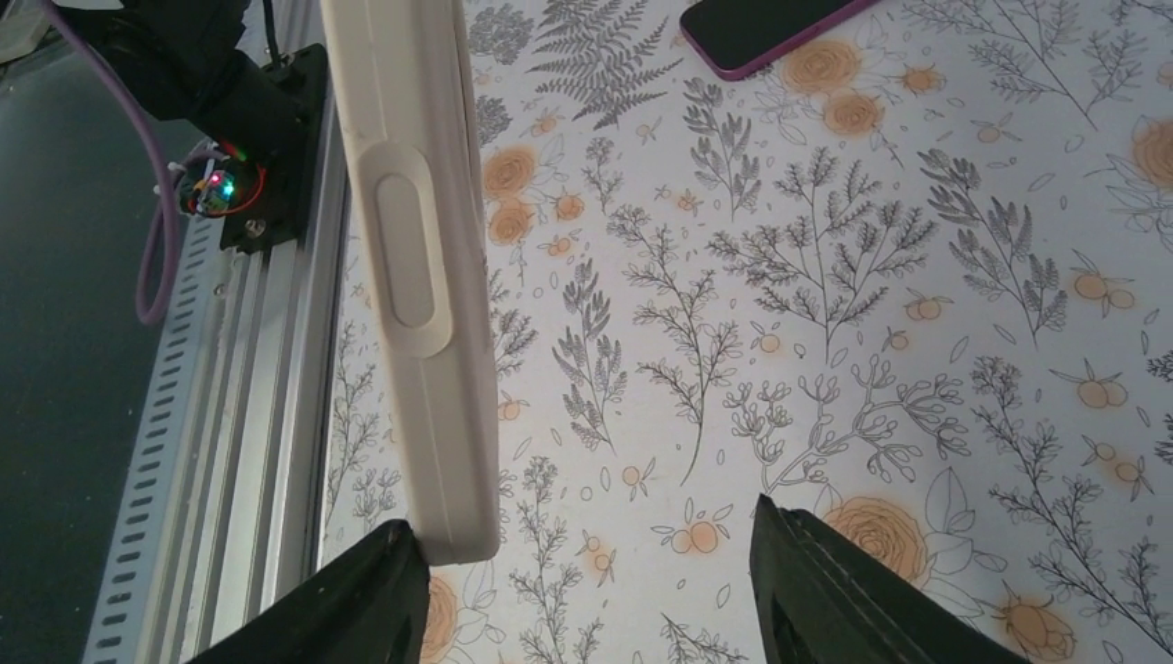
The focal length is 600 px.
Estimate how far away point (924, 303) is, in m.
0.263
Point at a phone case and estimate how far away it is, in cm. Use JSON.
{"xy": [397, 44], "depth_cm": 6.9}
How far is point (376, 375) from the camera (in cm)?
34.9
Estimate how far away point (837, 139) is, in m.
0.312
